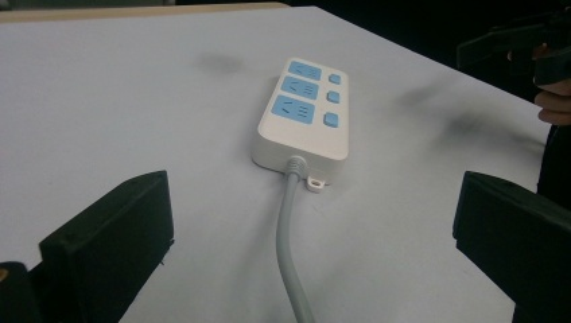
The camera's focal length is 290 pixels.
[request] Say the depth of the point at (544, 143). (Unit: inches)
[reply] 15.0 inches
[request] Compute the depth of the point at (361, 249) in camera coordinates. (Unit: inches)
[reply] 7.6 inches
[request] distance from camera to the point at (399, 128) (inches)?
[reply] 12.7 inches
